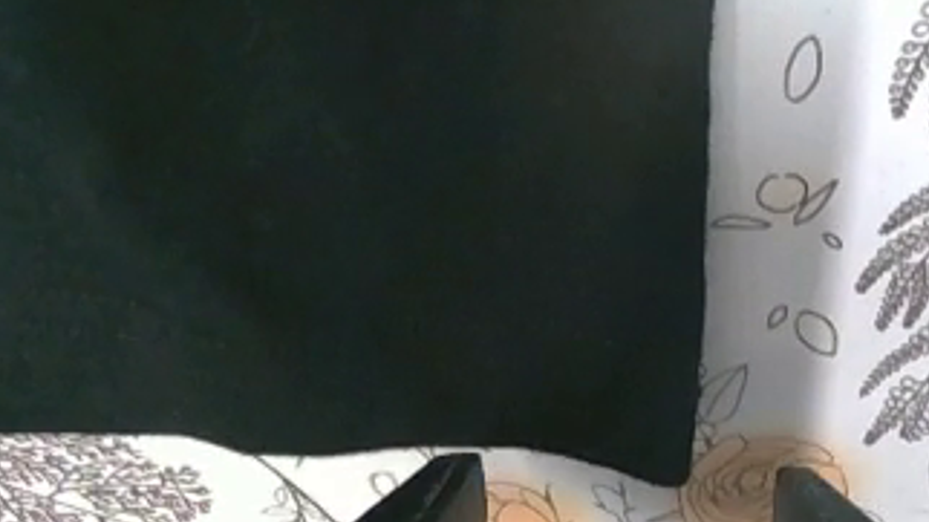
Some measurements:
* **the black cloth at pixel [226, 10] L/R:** left
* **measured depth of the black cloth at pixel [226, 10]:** 11.9 centimetres
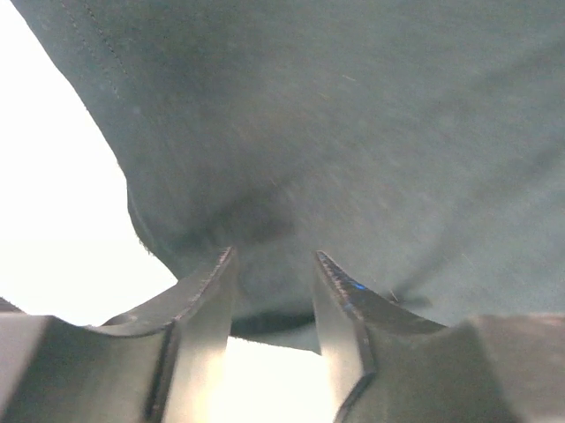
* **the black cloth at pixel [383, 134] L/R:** right
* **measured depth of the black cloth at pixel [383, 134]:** 14.7 centimetres
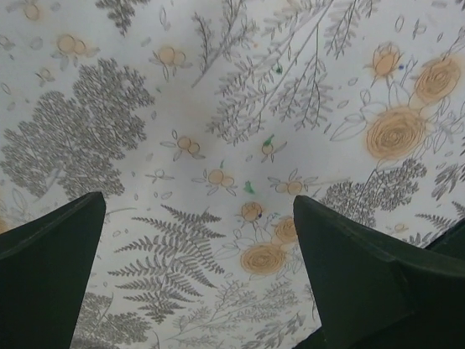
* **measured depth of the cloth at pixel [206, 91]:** 21.1 centimetres
